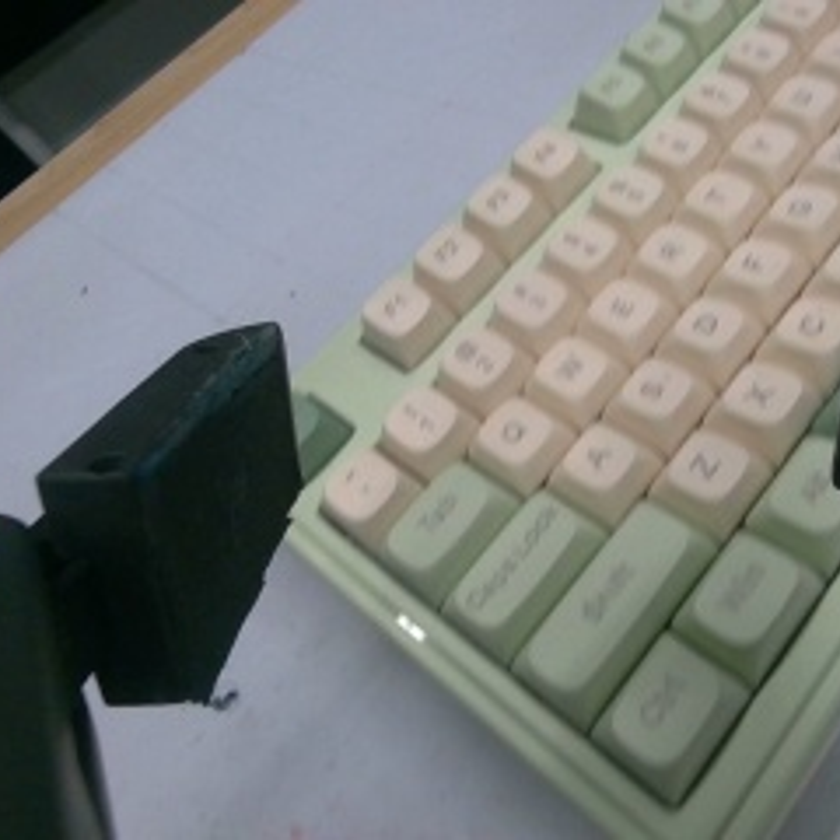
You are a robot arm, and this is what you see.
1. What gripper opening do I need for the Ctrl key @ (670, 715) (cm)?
1.7
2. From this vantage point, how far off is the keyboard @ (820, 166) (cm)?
17.5
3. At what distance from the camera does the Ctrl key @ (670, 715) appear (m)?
0.122
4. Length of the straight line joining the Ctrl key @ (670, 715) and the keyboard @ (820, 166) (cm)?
12.7
